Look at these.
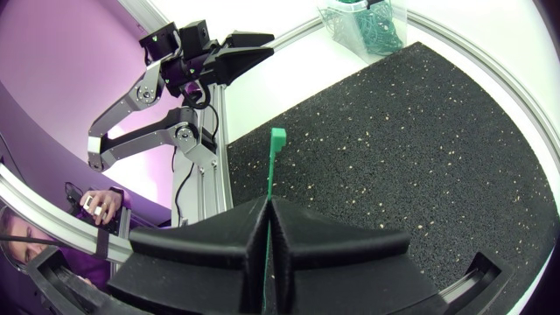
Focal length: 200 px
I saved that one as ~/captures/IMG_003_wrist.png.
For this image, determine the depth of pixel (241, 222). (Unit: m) 0.062
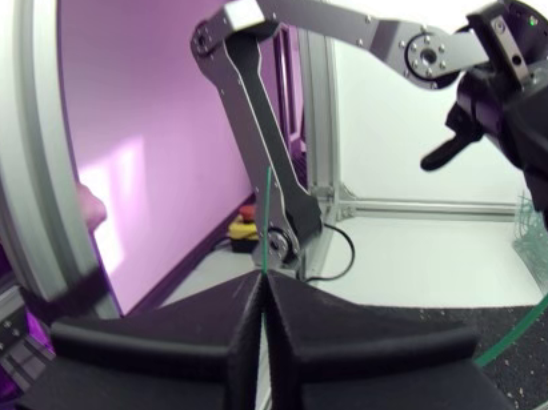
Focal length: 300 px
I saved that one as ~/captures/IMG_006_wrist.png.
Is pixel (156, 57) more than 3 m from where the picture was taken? No.
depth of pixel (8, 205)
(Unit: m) 0.075
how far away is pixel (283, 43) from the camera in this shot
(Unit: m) 2.508
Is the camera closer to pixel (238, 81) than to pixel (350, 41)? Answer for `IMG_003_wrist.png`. No.
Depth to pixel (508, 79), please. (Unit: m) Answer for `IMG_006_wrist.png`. 0.116
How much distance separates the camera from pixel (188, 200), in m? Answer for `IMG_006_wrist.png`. 2.013
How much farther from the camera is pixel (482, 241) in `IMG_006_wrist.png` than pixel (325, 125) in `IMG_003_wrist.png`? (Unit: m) 0.169
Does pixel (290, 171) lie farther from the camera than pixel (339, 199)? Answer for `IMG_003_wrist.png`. Yes.
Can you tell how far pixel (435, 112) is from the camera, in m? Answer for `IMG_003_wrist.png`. 0.267
